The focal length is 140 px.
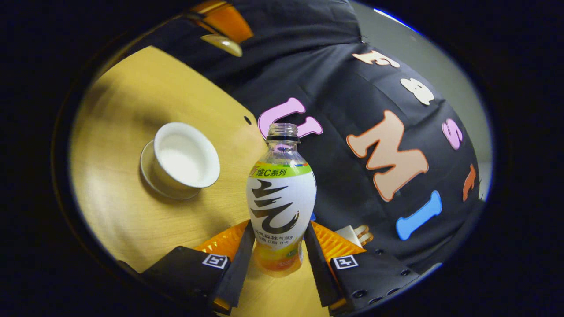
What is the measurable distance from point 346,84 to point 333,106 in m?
0.193

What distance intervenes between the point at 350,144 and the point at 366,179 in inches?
7.69

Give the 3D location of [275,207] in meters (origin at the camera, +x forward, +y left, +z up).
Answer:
(0.102, 0.006, -0.039)

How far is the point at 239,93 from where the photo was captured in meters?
0.816

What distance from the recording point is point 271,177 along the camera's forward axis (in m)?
0.102

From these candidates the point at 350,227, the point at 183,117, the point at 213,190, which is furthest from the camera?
the point at 350,227

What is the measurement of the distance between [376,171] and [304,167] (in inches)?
22.82

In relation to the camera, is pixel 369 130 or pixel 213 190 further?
pixel 369 130

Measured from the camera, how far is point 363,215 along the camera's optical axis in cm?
53.5

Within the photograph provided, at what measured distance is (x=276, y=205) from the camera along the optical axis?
4.01 inches

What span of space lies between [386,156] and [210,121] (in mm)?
735

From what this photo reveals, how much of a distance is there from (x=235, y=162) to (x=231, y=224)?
21.9 cm

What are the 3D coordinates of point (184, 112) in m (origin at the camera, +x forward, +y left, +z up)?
(0.305, 0.277, 0.157)

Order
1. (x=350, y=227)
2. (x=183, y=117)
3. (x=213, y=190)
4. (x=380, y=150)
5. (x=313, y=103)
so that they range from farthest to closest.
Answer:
(x=313, y=103)
(x=380, y=150)
(x=350, y=227)
(x=183, y=117)
(x=213, y=190)

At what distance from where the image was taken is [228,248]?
85 mm

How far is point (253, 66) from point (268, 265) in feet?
3.500

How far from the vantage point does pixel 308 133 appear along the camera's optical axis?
67.5 cm

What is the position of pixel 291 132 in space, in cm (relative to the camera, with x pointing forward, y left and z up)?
(12.0, -0.7, 2.9)

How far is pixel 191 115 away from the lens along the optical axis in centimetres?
33.1

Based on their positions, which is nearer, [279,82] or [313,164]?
[313,164]

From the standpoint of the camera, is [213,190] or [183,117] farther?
[183,117]

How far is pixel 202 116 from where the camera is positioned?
1.244 ft

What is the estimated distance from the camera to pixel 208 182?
154mm
